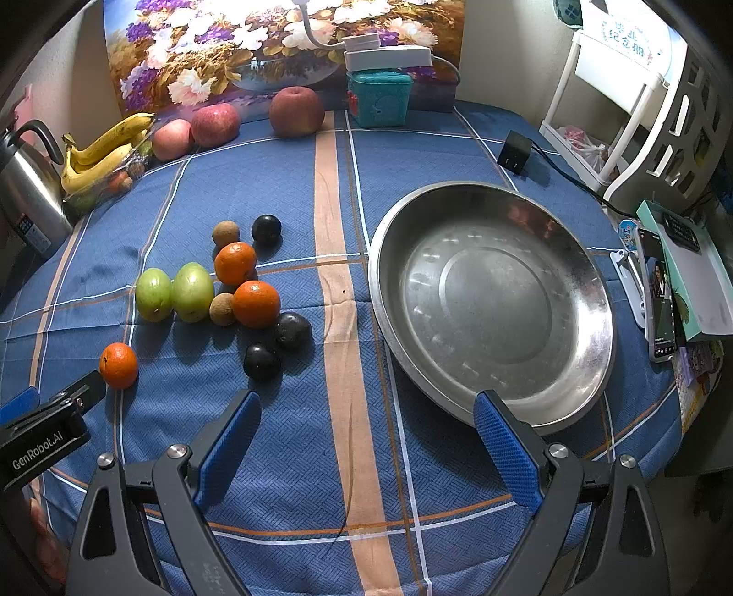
How far does the spot at column 404, row 365 sit from the spot at column 505, row 254? In cm, please. Return JSON. -> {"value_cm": 16.5}
What's the depth of the spot at column 409, row 527 in this frame? In cm, please. Return JSON. -> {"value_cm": 14.6}
Compared with the spot at column 512, row 502, is the spot at column 535, row 390 closer to the camera? Return JSON. -> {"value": false}
